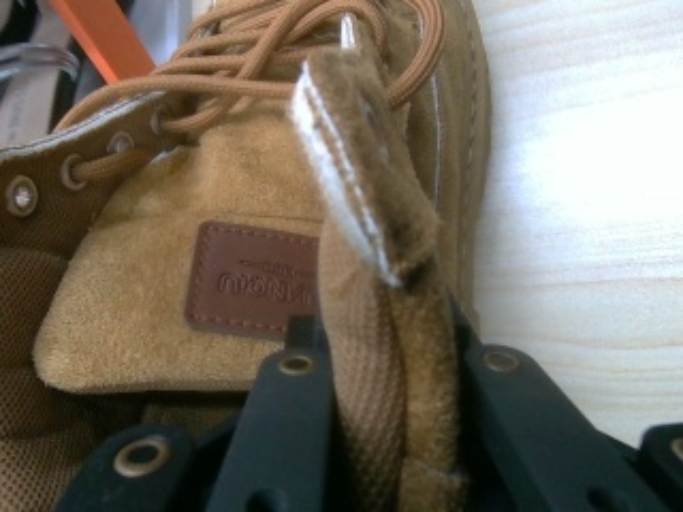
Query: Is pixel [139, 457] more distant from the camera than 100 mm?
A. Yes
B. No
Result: B
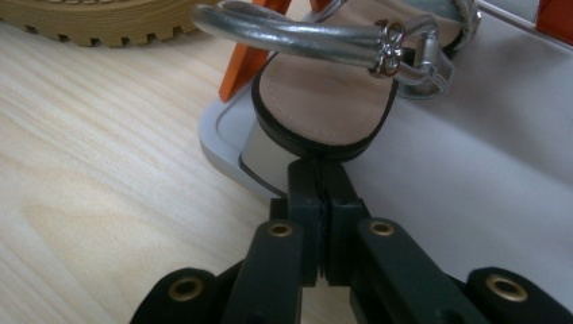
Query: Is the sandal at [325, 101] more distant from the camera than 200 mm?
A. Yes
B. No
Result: B
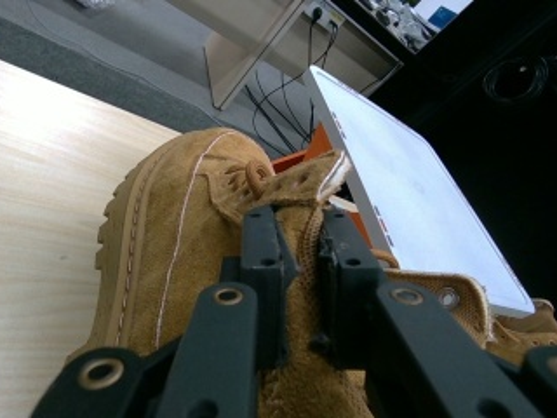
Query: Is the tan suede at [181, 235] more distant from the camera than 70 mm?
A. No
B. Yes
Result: B
